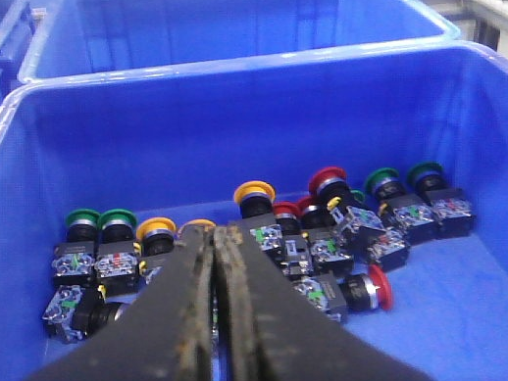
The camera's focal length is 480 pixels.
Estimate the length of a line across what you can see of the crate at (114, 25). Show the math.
Actual span ≈ 42.6 cm
Opposite edges: (37, 34), (419, 2)
Span in pixels = √((419 − 37)² + (34 − 2)²) = 383 px
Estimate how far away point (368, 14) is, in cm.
64.5
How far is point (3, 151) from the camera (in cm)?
35.6
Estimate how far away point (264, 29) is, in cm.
75.4
